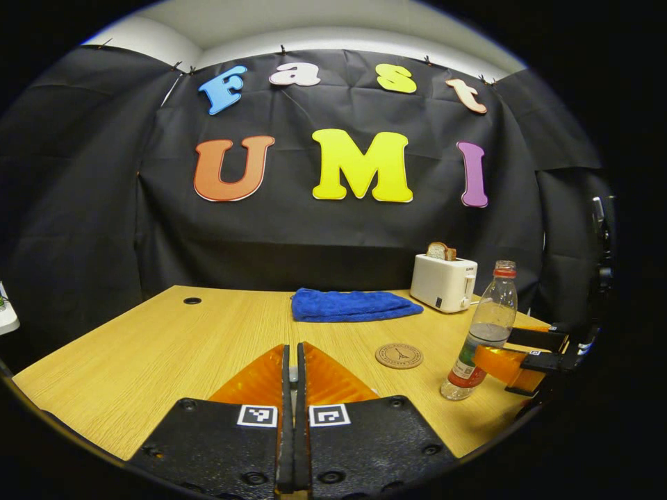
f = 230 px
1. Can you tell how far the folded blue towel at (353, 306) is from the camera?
That's 53.7 centimeters.
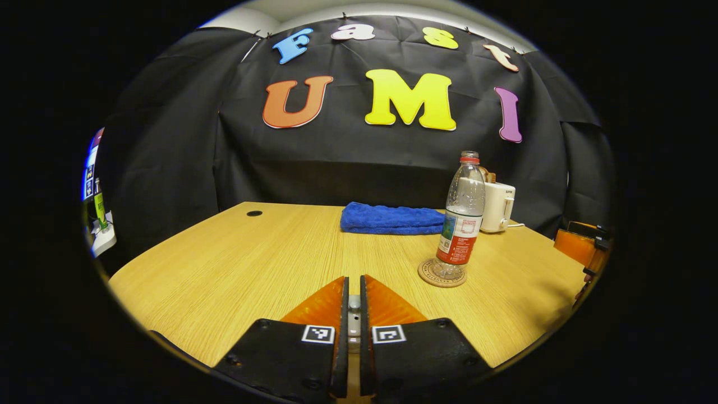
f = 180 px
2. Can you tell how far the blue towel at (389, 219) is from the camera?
That's 46.3 centimeters.
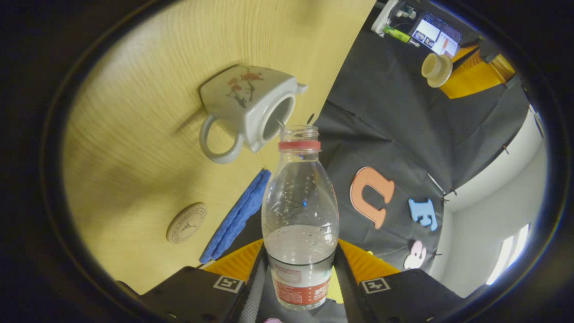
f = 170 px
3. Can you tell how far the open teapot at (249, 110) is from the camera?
That's 11.7 centimeters.
